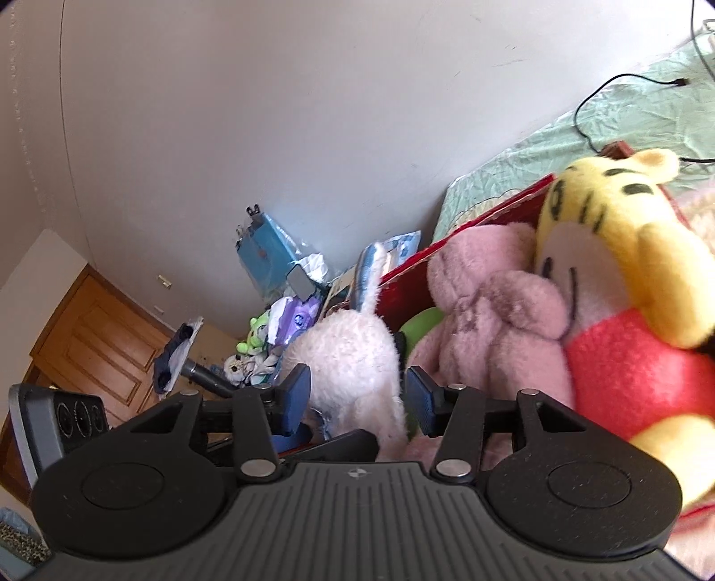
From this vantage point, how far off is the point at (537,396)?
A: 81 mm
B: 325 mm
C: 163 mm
A
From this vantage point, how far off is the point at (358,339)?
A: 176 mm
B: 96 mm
A
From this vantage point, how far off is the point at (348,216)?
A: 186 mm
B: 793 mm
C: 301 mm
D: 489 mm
B
